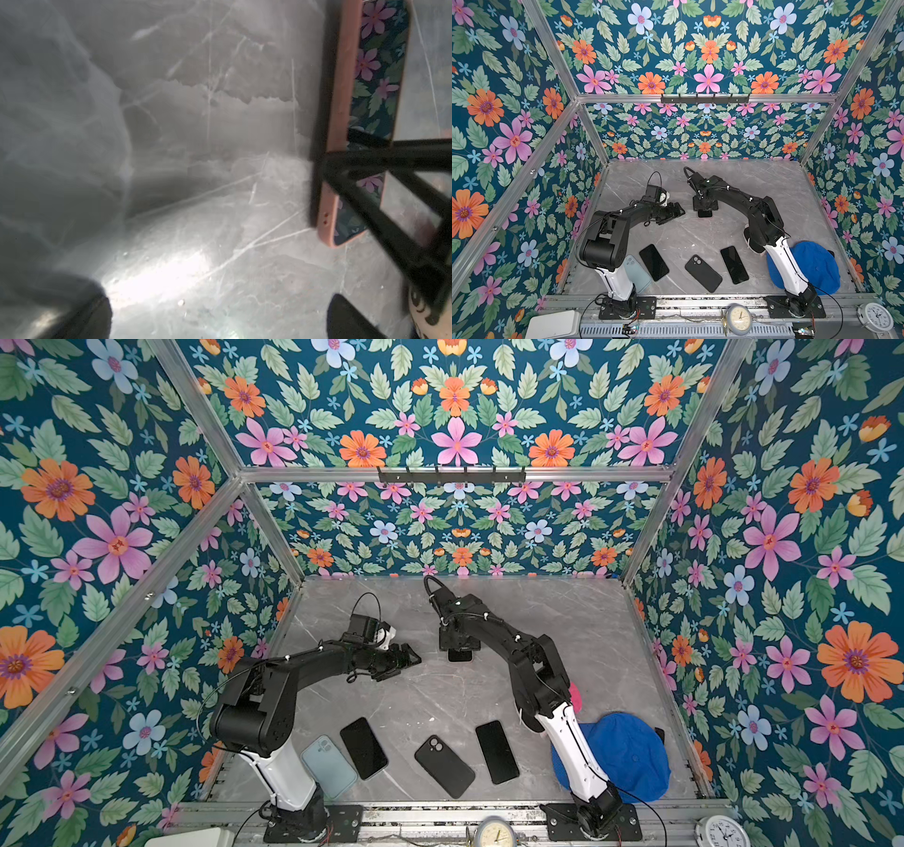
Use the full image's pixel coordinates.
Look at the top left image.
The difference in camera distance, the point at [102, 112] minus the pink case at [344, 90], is -0.07 m.
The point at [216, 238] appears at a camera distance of 0.13 m.
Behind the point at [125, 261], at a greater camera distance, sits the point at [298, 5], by 0.04 m.
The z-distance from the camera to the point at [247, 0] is 0.12 m.
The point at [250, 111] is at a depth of 0.13 m.
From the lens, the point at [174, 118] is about 0.11 m away.
